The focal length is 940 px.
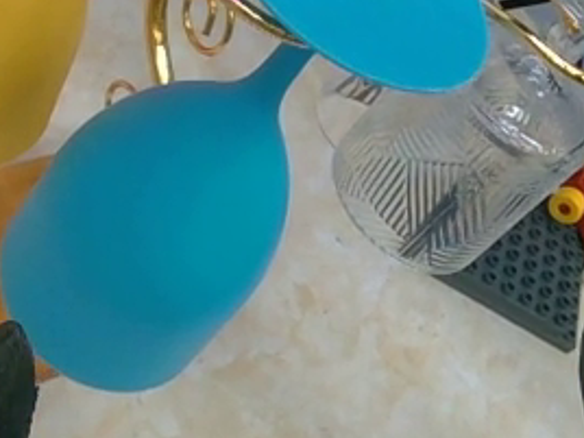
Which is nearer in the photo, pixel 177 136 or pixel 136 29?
pixel 177 136

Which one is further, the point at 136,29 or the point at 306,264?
the point at 136,29

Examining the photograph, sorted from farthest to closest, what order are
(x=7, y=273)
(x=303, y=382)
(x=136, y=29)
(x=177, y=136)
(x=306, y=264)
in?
1. (x=136, y=29)
2. (x=306, y=264)
3. (x=303, y=382)
4. (x=7, y=273)
5. (x=177, y=136)

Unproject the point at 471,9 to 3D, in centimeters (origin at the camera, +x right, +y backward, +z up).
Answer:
(4.6, -23.9, 5.3)

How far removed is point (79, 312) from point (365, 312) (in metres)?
0.356

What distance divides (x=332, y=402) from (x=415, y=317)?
0.100 m

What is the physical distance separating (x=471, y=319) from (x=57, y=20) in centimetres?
44.1

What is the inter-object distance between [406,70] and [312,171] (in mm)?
462

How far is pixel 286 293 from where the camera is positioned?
1.992ft

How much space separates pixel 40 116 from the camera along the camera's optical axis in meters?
0.333

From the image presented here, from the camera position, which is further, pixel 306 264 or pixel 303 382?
pixel 306 264

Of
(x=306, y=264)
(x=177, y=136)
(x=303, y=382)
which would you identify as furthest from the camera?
(x=306, y=264)

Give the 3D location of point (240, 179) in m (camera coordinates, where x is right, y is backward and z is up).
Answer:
(-0.014, -0.271, 0.011)

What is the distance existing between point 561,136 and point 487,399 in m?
0.369

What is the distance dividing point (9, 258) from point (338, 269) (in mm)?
350

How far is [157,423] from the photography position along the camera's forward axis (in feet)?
1.705

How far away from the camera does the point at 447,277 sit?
67.5 centimetres

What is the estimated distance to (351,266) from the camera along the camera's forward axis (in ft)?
2.114

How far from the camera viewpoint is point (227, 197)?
0.887ft

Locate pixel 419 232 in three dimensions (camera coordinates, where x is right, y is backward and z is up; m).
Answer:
(0.045, -0.328, -0.005)

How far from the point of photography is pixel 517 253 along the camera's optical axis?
701 millimetres

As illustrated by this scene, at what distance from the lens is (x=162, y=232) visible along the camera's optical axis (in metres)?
0.270

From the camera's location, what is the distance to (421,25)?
228mm
